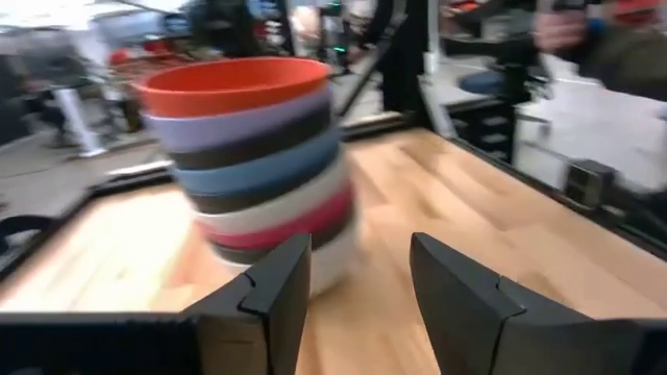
- Tell me if pixel x=422, y=324 is nearer to the camera than 0.39 ft. Return JSON.
- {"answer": false}
- Depth reading at pixel x=318, y=235? Answer in feet. Return JSON.
- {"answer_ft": 1}
- What's the depth of the red bowl located at x=239, y=80 in this frame? Answer in feet. Return JSON.
- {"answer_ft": 1}
